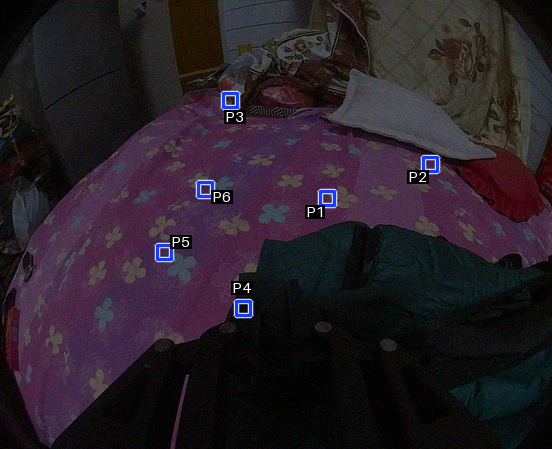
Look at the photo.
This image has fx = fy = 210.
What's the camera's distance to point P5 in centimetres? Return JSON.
{"value_cm": 23.6}
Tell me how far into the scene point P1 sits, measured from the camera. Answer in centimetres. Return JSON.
{"value_cm": 28.3}
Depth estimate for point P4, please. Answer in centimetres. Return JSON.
{"value_cm": 9.6}
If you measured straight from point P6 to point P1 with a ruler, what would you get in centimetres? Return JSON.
{"value_cm": 18.5}
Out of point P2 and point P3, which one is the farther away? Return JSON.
{"value": "point P3"}
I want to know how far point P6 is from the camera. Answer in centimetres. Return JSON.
{"value_cm": 31.5}
